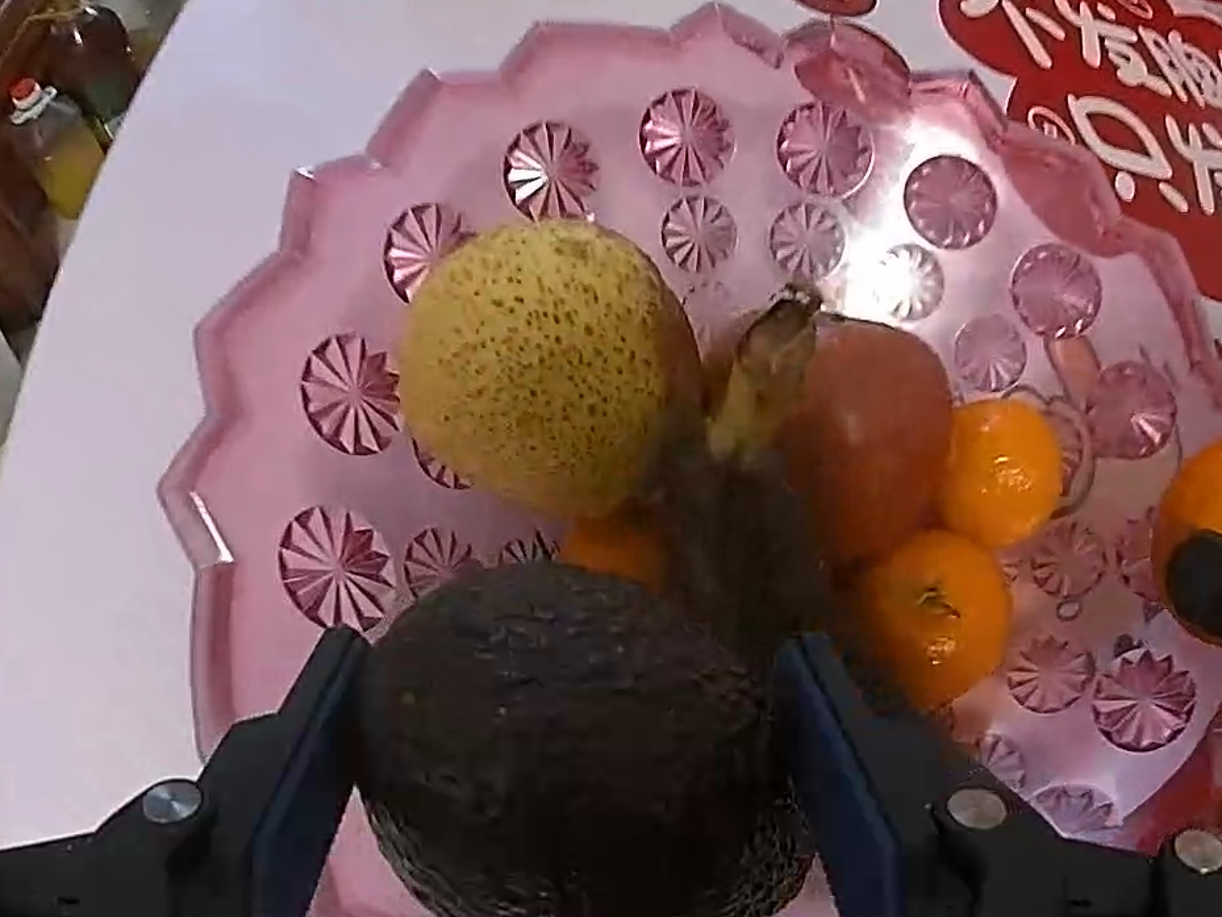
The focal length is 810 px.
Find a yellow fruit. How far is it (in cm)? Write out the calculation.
Position in the image: (550, 354)
Edge pixels: (464, 475), (633, 246)
Size in pixels = sqrt((633 - 464)**2 + (475 - 246)**2) = 285 px
Physical size ~ 5.6 cm
Distance = focal length * physical size / size in pixels = 810 * 5.6 / 285 = 15.9 cm
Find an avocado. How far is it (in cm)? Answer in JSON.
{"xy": [571, 782], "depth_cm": 8.5}
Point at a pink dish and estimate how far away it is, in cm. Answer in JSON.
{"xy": [747, 153], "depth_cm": 22.9}
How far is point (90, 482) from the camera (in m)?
0.22
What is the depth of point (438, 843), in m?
0.09
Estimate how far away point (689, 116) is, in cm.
22.4
